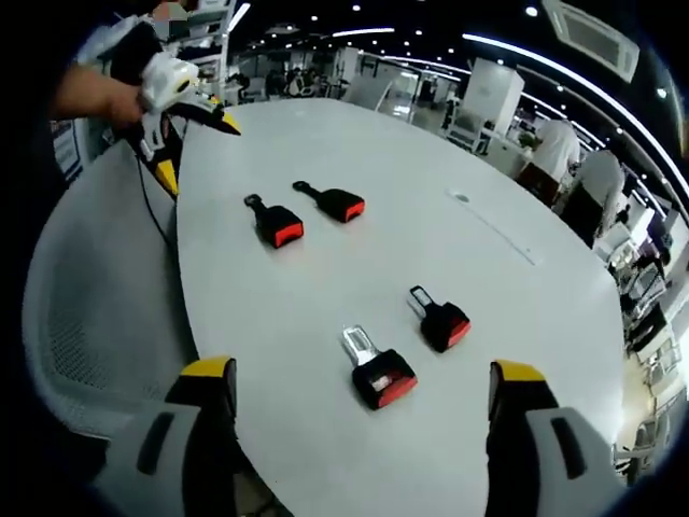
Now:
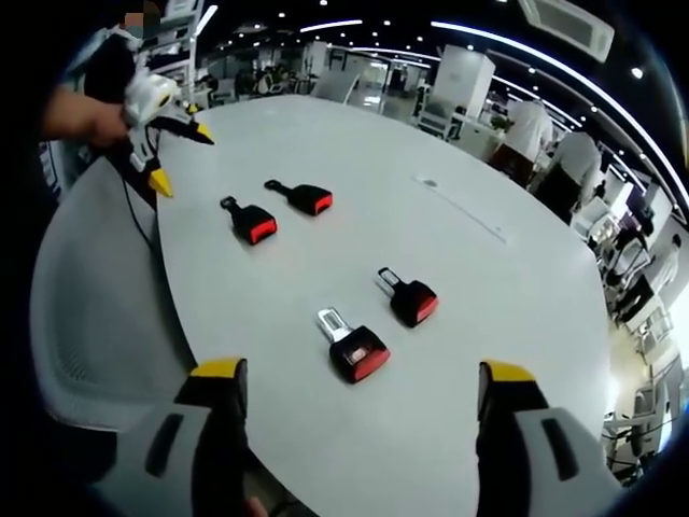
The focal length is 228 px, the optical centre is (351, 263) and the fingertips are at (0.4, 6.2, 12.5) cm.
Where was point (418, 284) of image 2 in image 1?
[451, 307]
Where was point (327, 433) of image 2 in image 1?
[344, 461]
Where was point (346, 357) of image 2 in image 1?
[371, 382]
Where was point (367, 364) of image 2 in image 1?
[393, 391]
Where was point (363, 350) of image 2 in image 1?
[390, 376]
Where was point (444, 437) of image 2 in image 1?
[464, 468]
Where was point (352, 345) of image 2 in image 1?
[379, 370]
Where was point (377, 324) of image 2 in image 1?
[405, 348]
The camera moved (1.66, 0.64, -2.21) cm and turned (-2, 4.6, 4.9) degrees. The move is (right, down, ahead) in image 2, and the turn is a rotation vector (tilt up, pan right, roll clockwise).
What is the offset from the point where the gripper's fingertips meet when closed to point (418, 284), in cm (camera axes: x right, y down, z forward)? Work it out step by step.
Match in image 1: (451, 307)
Lens distortion: too large to triangulate
Depth ≈ 27.2 cm
Right of the camera ≈ 8.2 cm
Down from the camera ≈ 2.6 cm
From the fingertips = (right, down, depth) - fingertips = (8.2, 2.6, 27.2) - (0.4, 6.2, 12.5) = (7.8, -3.6, 14.7) cm
Between the fingers? no
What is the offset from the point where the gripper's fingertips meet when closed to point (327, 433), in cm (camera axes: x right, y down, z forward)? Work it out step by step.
Match in image 1: (344, 461)
Lens distortion: too large to triangulate
Depth ≈ 16.9 cm
Right of the camera ≈ -2.2 cm
Down from the camera ≈ 15.9 cm
From the fingertips = (right, down, depth) - fingertips = (-2.2, 15.9, 16.9) - (0.4, 6.2, 12.5) = (-2.6, 9.7, 4.4) cm
Between the fingers? no
